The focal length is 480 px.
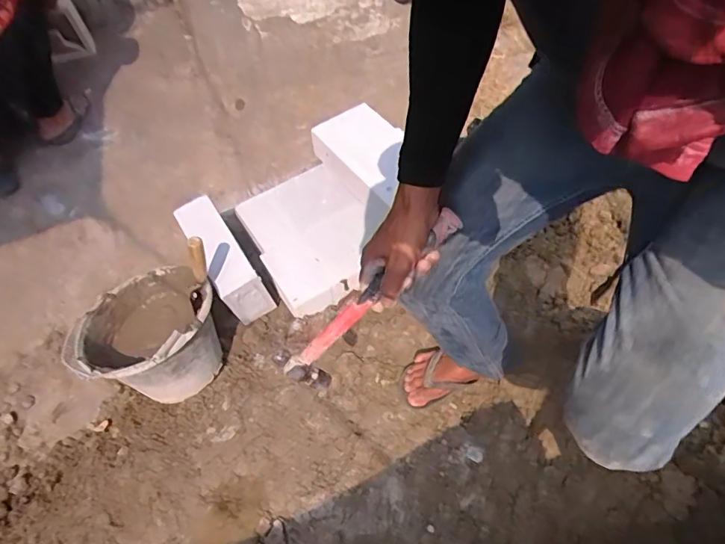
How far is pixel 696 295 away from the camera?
465 mm

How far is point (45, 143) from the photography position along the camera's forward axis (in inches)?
48.27

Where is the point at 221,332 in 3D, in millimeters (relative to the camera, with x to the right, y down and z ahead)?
(-336, 143, 1151)

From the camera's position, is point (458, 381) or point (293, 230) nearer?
point (458, 381)

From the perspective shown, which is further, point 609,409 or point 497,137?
point 497,137

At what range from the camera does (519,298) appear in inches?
44.58

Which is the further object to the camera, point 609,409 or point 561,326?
point 561,326

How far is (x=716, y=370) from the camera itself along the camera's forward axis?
0.46 m

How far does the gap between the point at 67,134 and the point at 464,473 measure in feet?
4.31

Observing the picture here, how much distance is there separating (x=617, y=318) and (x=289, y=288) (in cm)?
76.5

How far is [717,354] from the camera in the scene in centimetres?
46.1

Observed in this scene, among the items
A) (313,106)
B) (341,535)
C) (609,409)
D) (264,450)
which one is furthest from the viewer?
(313,106)

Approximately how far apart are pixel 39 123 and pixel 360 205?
2.606 ft

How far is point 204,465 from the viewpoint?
914mm

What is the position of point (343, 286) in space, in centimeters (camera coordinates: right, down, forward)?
(-4.7, 3.5, 117.6)

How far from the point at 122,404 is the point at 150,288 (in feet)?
0.88

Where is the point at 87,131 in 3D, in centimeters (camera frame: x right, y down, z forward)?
(-79.8, -40.9, 140.5)

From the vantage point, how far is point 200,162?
1.43 metres

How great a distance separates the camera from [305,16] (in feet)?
5.09

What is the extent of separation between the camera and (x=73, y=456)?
101.7 centimetres

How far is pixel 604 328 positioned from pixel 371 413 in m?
0.53

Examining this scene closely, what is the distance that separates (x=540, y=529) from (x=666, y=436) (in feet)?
1.35

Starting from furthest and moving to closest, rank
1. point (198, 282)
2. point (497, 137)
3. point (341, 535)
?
point (198, 282) > point (341, 535) > point (497, 137)
